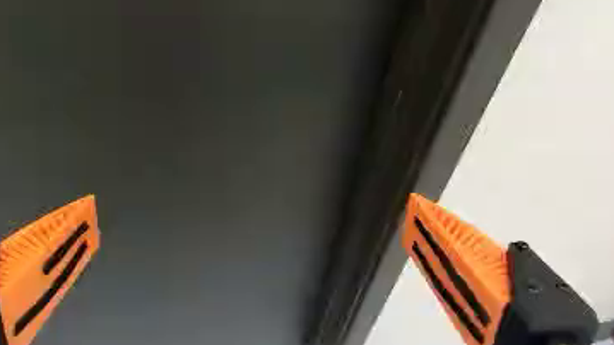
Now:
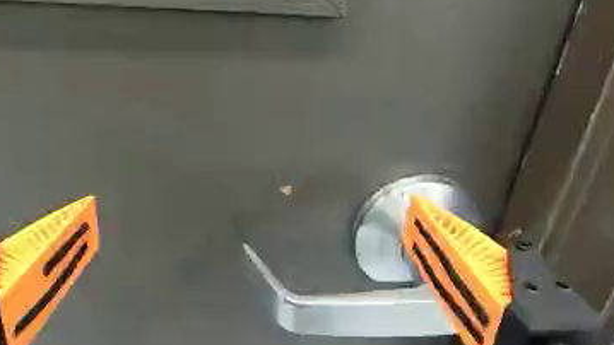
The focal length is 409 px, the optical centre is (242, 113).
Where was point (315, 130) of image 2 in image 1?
out of view
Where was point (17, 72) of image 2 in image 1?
out of view
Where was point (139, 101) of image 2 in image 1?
out of view
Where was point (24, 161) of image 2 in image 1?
out of view
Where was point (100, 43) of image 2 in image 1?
out of view
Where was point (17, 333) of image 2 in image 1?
on the gripper
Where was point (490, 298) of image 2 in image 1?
on the gripper
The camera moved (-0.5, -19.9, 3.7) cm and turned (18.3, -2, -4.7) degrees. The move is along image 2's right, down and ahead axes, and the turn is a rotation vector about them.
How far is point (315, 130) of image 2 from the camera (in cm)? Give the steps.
Same point in image 1: out of view, so can't triangulate
Estimated depth ≈ 23.6 cm
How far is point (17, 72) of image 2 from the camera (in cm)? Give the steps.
Same point in image 1: out of view, so can't triangulate
Estimated depth ≈ 21.1 cm
